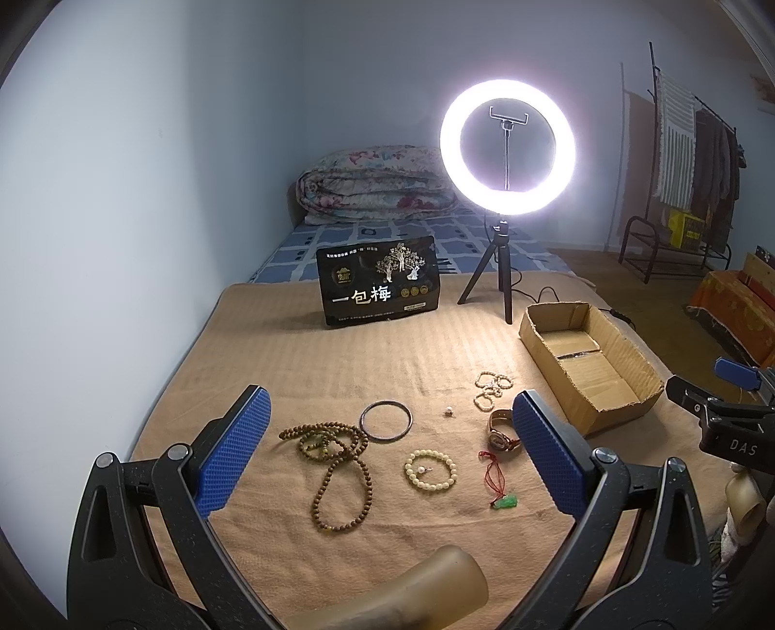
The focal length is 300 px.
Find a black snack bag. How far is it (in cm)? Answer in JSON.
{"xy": [388, 278], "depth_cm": 57.7}
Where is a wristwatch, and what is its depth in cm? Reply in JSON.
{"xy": [499, 440], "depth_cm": 33.0}
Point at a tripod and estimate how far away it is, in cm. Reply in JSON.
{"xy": [499, 244], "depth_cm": 56.6}
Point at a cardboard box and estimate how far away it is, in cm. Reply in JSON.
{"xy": [601, 379], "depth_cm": 40.3}
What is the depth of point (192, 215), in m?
0.533
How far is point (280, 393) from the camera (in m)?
0.427
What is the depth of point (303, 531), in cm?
24.6
